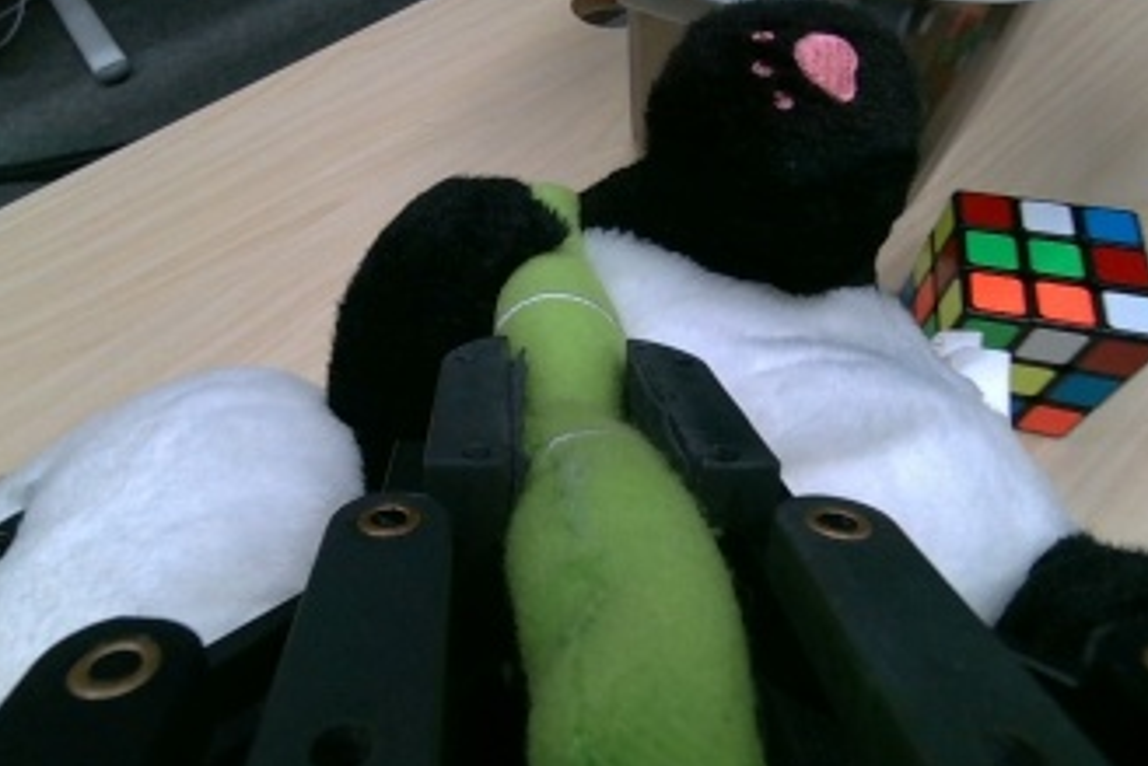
Edge to edge, the cube at (1030, 274) spans 7.5 cm.
From the lens, the cube at (1030, 274) is about 23.5 cm away.
